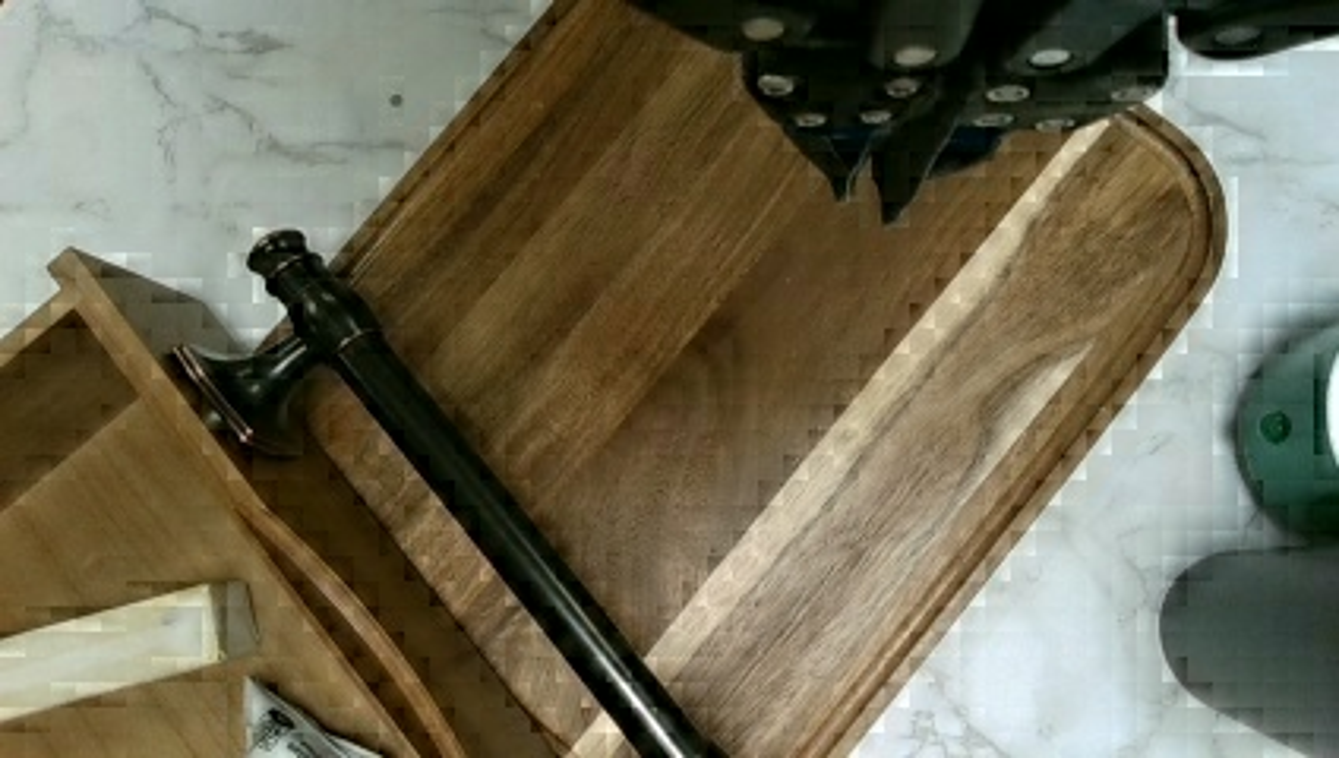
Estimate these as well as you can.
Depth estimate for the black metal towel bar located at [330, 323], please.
About 373 millimetres from the camera.
